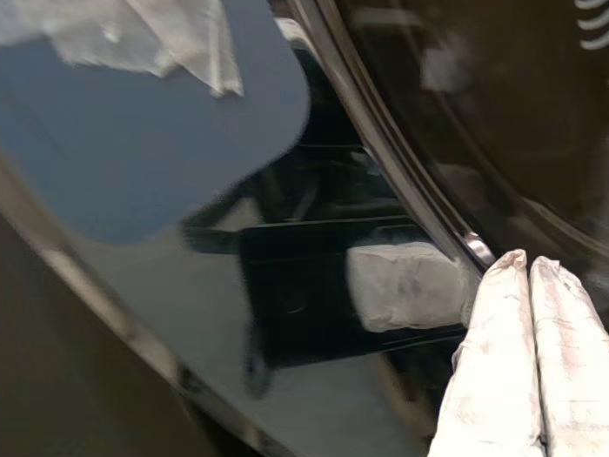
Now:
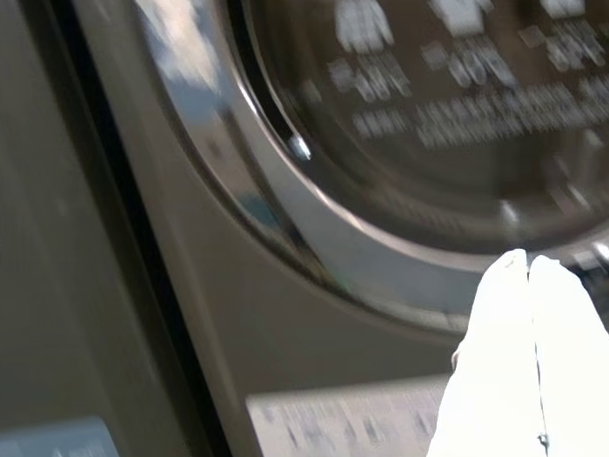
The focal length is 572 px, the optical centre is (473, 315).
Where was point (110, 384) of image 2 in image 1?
out of view
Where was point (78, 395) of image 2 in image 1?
out of view
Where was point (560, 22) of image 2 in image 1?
out of view
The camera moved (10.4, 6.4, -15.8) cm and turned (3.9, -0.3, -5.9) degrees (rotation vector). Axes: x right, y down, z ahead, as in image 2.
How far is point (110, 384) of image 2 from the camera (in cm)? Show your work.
Same point in image 1: out of view, so can't triangulate
Estimated depth ≈ 53.0 cm
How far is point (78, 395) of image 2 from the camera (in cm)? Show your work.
Same point in image 1: out of view, so can't triangulate
Estimated depth ≈ 52.8 cm
